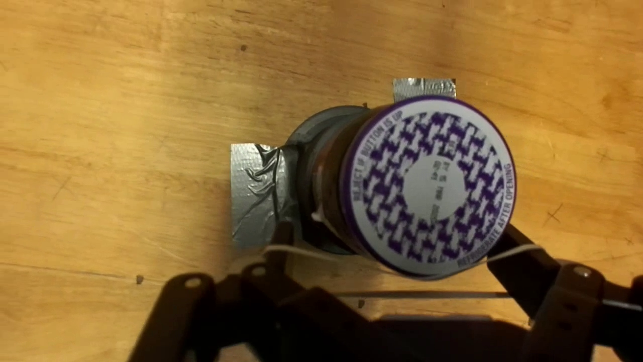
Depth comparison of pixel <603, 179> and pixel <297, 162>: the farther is pixel <603, 179>.
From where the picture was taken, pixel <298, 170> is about 0.250 meters away.
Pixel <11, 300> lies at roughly 0.235 meters from the camera.
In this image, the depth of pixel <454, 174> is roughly 0.135 meters.
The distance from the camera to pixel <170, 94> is 0.245 meters.
